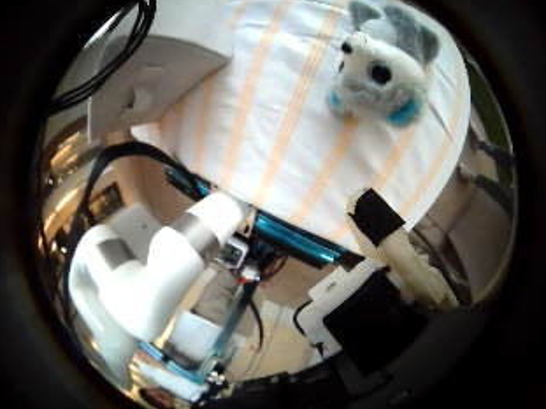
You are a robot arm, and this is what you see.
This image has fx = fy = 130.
Operator: Report the depth value at the spot at [246, 292].
a. 1.260 m b. 2.567 m c. 0.619 m d. 5.229 m
Robot: c.
Operator: Which is farther from the spot the photo was taken from, the spot at [283, 92] or the spot at [201, 223]?
a. the spot at [283, 92] b. the spot at [201, 223]
Robot: b.
Operator: When you look at this picture and think about how far things are from the camera, which would you say is nearer, the spot at [188, 155] or the spot at [204, 97]?
a. the spot at [188, 155] b. the spot at [204, 97]
Robot: b.
Operator: Checking: how far is the spot at [329, 150] from my camera right now?
a. 0.214 m b. 0.139 m c. 0.330 m
Robot: b.
Operator: Under 0.2 m from the camera, the spot at [353, 162]?
a. No b. Yes
Robot: b.
